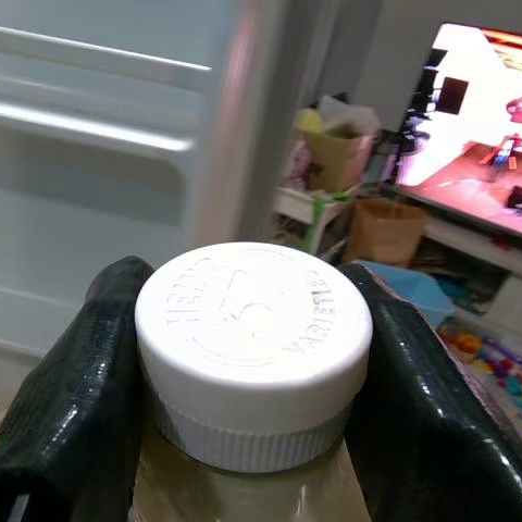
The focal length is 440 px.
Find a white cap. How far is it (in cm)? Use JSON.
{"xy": [255, 332], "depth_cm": 6.5}
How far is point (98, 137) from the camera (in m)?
0.299
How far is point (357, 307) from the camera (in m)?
0.069
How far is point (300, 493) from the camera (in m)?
0.071
